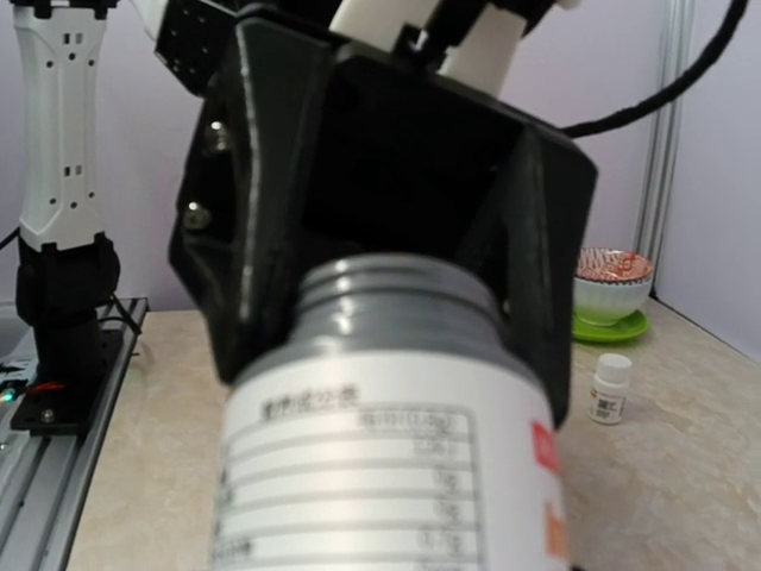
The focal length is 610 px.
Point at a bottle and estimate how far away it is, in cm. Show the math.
Position in the image: (611, 383)
Edges: (603, 424), (617, 355)
Apparent size = √((617 − 603)² + (424 − 355)²) = 70 px
Physical size ≈ 6.4 cm
Distance = focal length × physical size ÷ apparent size = 610 × 6.4 ÷ 70 = 55.8 cm
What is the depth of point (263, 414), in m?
0.074
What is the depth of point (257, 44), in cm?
12.0
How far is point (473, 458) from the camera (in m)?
0.066
